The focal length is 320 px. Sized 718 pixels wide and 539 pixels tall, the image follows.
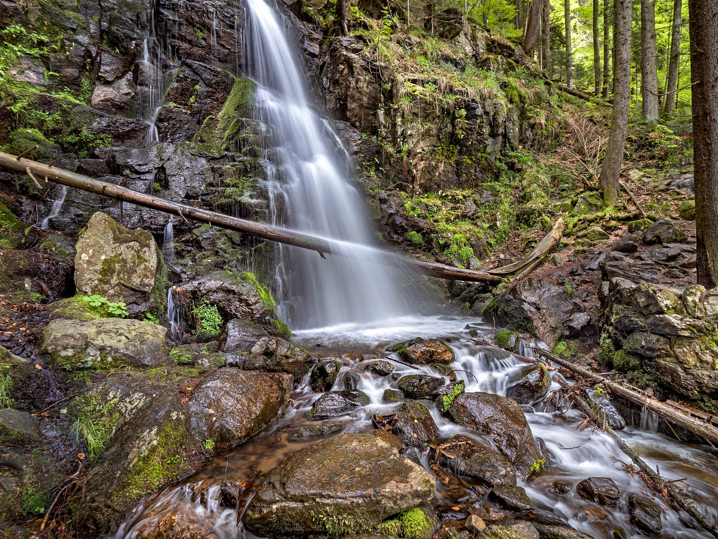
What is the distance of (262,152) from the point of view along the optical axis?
1012 centimetres

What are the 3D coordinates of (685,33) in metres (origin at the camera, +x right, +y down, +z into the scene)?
(18.05, -13.03, 16.85)

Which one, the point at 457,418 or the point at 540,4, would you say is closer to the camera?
the point at 457,418

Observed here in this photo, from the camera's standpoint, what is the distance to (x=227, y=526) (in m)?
3.10

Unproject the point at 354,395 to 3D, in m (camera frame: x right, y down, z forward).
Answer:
(-0.06, 2.02, 5.20)

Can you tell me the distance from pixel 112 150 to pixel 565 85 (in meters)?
22.6

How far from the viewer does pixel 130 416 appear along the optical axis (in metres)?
3.82

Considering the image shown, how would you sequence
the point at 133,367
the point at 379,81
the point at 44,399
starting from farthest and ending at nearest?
the point at 379,81, the point at 133,367, the point at 44,399

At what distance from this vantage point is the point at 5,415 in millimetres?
3319

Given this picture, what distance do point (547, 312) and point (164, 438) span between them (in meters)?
7.14

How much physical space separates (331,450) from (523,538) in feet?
6.19

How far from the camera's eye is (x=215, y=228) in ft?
28.2

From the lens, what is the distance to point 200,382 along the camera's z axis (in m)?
4.62

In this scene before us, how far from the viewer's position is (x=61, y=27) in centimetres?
1011

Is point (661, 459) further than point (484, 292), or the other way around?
point (484, 292)

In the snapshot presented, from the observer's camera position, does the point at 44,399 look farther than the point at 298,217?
No

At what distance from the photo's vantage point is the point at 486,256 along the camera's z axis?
10861 mm

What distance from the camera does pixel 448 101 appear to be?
12371 millimetres

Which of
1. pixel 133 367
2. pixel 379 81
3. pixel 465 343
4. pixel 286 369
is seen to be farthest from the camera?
pixel 379 81

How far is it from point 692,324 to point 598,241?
4492mm

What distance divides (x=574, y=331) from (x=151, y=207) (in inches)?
348

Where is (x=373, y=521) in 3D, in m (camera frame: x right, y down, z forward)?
(0.14, 2.17, 2.78)

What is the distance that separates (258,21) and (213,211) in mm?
11622
